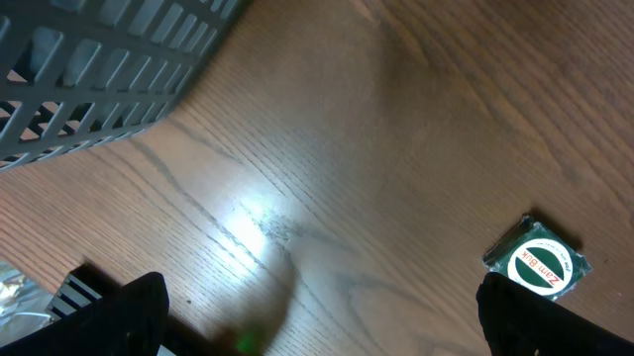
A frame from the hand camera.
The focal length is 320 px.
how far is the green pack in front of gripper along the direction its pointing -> Around 16 cm forward.
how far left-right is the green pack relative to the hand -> Roughly 19 cm right.
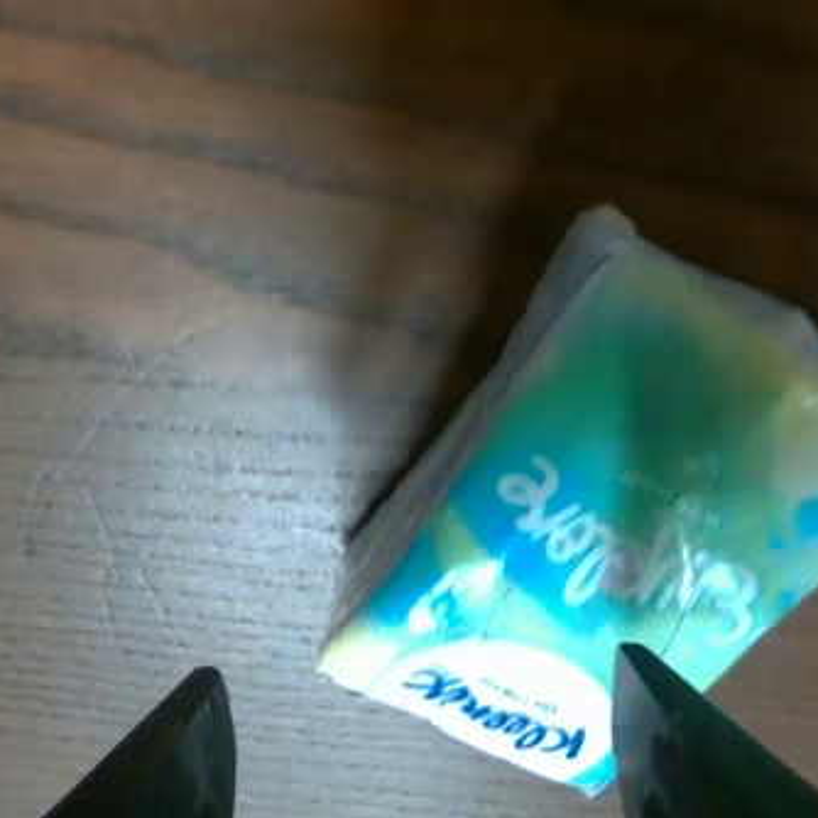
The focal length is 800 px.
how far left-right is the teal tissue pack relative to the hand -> Roughly 3 cm right.
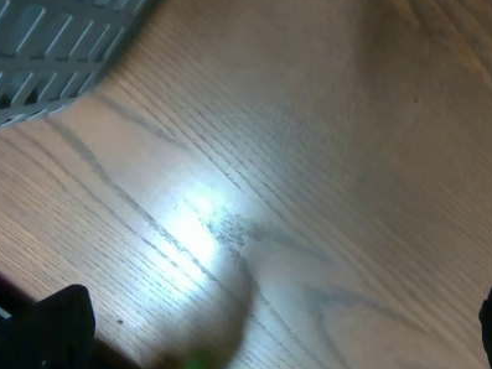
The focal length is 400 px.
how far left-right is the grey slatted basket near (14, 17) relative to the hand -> Roughly 11 cm left.
